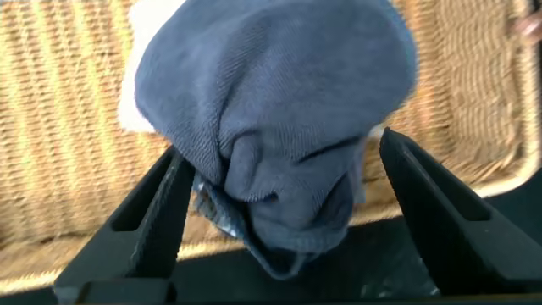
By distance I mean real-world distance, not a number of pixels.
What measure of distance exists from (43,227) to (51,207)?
0.054 feet

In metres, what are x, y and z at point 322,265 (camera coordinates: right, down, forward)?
(0.049, 0.098, 0.234)

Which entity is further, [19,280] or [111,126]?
[111,126]

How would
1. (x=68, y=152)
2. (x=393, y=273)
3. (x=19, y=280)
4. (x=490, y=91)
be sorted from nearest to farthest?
(x=19, y=280) → (x=490, y=91) → (x=68, y=152) → (x=393, y=273)

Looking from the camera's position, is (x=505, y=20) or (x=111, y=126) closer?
(x=505, y=20)

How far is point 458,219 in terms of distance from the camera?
0.076 meters

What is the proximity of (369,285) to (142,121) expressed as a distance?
22.7 cm

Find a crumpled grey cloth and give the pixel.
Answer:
(271,110)

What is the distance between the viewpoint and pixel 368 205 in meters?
0.174

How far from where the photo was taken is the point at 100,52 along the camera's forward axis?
0.678ft

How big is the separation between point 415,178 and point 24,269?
0.221 m

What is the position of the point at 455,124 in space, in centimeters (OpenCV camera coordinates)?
(15.6, -2.2, 22.3)

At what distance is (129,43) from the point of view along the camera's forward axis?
0.208m

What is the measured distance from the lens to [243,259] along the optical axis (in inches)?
9.01

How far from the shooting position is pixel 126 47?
0.681 feet

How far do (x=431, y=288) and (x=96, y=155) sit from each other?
0.999ft

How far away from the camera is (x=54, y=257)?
0.179 m

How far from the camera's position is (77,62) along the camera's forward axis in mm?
206
